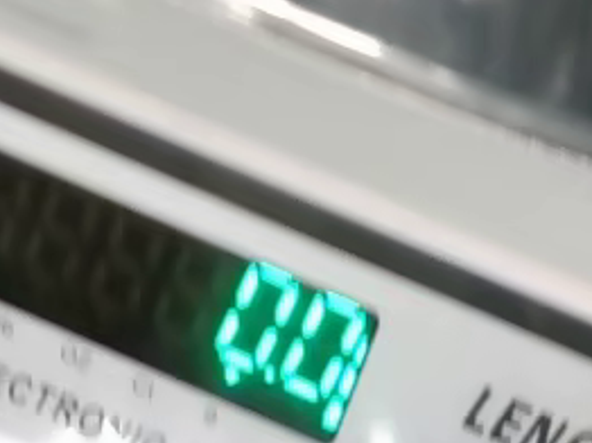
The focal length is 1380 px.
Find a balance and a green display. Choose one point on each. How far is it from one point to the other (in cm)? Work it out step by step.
Balance: at (471, 233), depth ~ 21.3 cm
Green display: at (211, 317), depth ~ 22.5 cm
Gap in the image plane ~ 4.4 cm
Depth gap = 22.5 - 21.3 = 1.2 cm
Distance = sqrt(gap in the image plane**2 + depth gap**2) = sqrt(4.4**2 + 1.2**2) = 4.6 cm
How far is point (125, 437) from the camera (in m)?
0.234
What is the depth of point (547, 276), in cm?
21.2
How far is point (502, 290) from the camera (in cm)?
21.4
